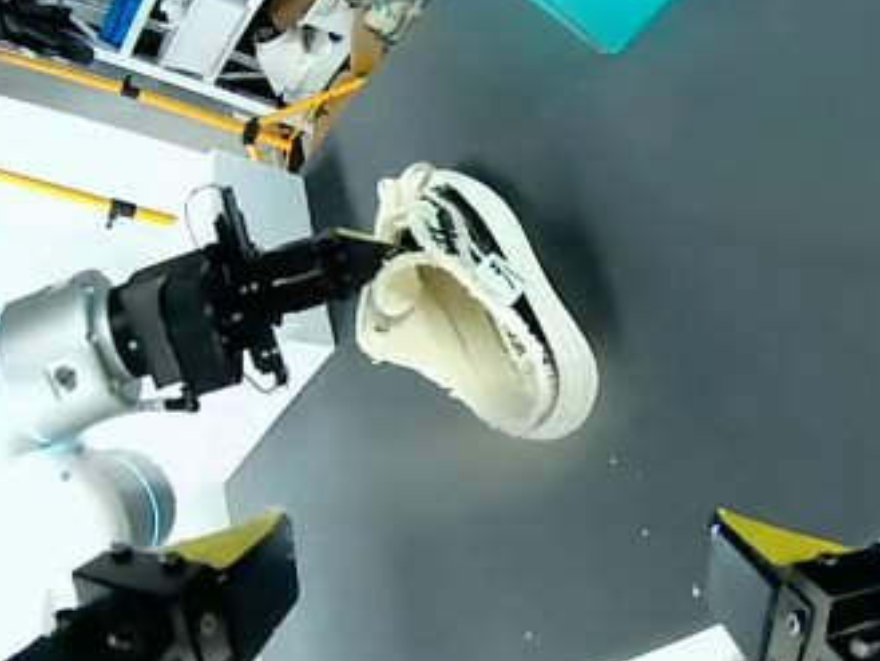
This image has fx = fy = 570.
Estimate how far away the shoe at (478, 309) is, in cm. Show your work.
Real size ≈ 12.9 cm
Endpoints: (436, 385), (522, 231)
Size in the image = sqrt((522 - 436)^2 + (385 - 231)^2) = 176 px
Distance = focal length * real size / size in the image = 570 * 12.9 / 176 = 41.8 cm
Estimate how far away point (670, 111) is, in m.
0.354
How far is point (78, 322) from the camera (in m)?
0.264
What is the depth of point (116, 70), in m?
1.765
